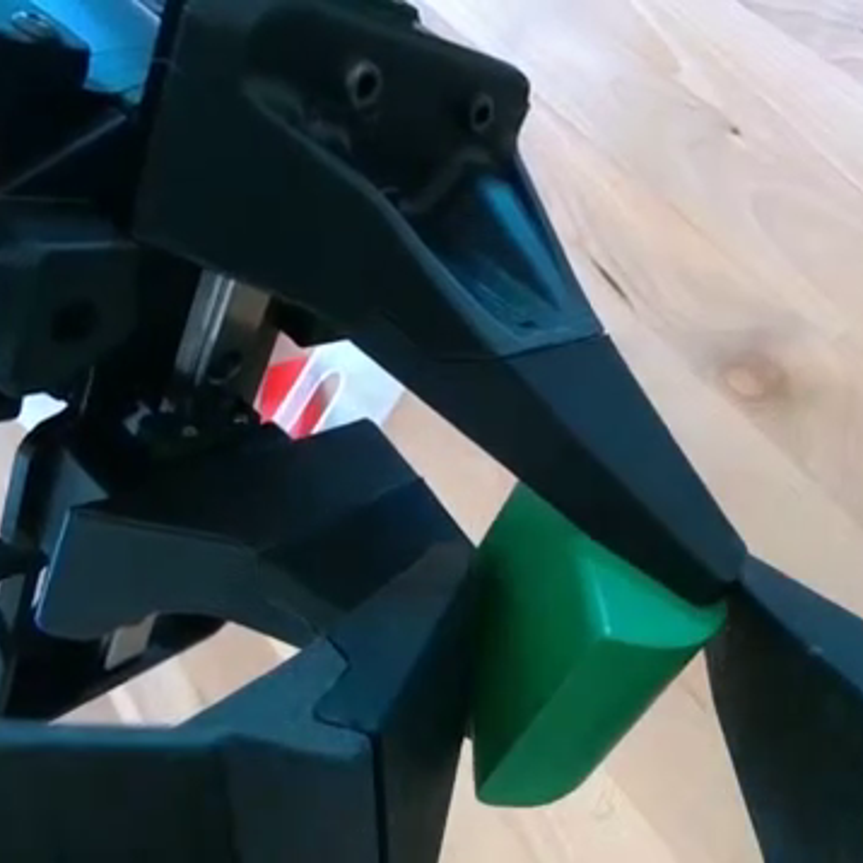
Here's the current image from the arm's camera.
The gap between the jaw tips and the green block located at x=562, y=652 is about 0.9 inches.
